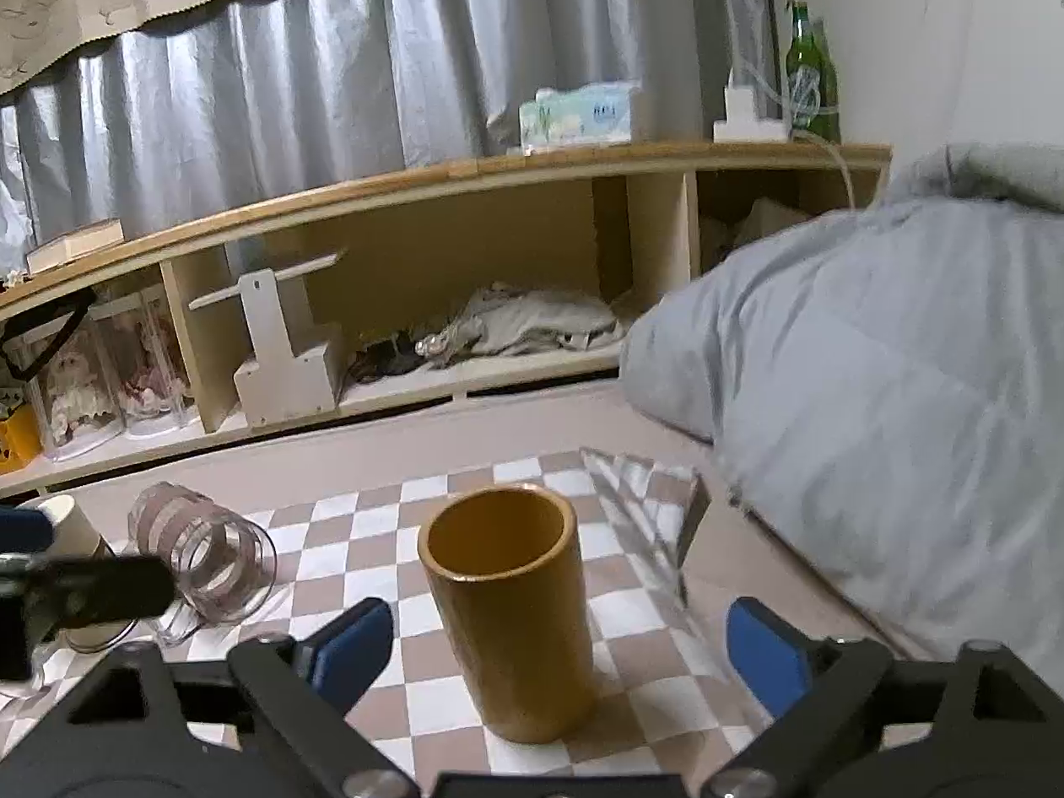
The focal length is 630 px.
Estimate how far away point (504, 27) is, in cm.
88.7
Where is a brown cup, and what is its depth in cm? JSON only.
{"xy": [512, 607], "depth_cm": 25.2}
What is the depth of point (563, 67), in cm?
95.8
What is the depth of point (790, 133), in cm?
79.8
